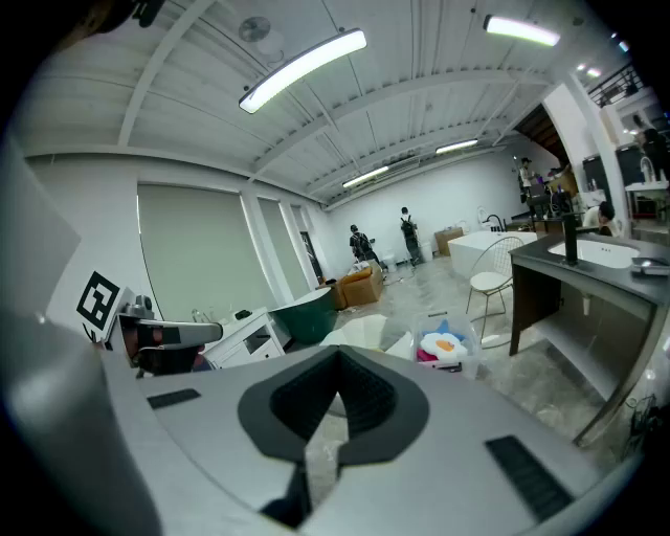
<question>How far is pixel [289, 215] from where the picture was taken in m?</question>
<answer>3.19 m.</answer>
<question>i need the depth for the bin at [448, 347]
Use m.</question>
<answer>0.88 m.</answer>
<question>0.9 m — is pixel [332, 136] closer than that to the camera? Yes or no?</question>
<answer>No.</answer>
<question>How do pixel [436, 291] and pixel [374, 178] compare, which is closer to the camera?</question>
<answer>Pixel [436, 291].</answer>
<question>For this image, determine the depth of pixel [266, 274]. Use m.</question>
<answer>2.38 m.</answer>
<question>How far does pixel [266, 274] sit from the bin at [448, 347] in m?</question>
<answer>2.44 m.</answer>
